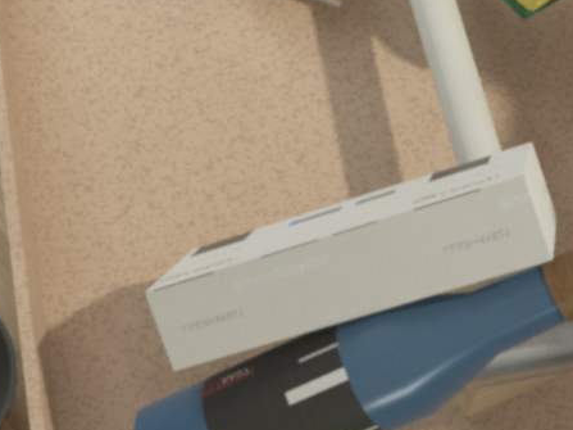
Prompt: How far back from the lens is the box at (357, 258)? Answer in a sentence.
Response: The estimated depth of the box at (357, 258) from the camera is 0.669m.

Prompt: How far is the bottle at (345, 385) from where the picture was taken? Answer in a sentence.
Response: The estimated depth of the bottle at (345, 385) from the camera is 0.675m.

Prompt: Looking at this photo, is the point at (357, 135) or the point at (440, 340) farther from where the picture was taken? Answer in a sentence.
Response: Of the point at (357, 135) and the point at (440, 340), the one farther from the camera is the point at (357, 135).

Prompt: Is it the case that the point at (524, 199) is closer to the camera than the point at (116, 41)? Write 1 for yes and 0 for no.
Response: 1

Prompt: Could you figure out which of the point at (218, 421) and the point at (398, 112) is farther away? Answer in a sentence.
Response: Between the point at (218, 421) and the point at (398, 112), the more distant from the lens is the point at (398, 112).

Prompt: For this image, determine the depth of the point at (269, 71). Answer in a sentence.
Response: The distance between the lens and the point at (269, 71) is 0.878m.

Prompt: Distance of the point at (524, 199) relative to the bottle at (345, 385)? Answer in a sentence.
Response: distance from the bottle at (345, 385) to the point at (524, 199) is roughly 0.118m

